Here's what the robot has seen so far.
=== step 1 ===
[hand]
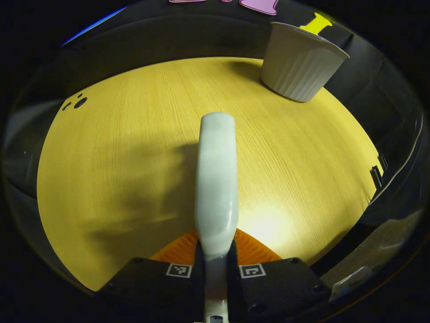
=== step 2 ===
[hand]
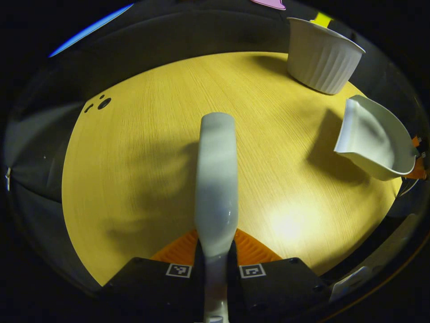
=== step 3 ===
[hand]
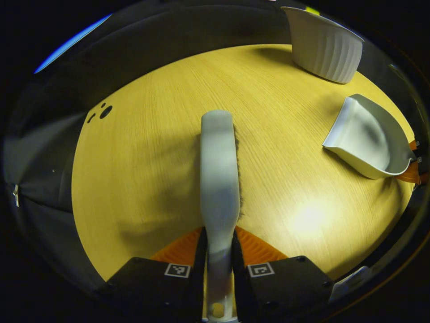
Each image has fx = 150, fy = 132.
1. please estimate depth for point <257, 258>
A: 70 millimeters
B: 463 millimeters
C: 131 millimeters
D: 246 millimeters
A: 70 millimeters
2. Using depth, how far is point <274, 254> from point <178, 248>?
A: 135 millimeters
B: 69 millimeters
B: 69 millimeters
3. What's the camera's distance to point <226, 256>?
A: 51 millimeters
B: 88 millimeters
B: 88 millimeters
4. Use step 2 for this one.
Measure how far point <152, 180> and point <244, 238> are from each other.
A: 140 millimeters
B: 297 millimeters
A: 140 millimeters
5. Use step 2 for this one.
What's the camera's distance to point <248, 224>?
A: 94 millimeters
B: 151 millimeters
B: 151 millimeters
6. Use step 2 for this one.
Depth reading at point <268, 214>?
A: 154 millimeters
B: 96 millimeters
A: 154 millimeters
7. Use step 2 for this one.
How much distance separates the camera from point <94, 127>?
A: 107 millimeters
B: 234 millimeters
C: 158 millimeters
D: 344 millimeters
B: 234 millimeters
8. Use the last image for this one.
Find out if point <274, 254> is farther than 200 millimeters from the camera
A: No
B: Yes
A: No
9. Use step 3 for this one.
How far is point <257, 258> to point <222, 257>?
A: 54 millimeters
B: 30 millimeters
B: 30 millimeters
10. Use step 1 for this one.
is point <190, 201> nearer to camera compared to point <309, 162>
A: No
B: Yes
B: Yes
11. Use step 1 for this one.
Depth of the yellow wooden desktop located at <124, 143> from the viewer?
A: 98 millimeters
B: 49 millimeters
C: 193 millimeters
C: 193 millimeters
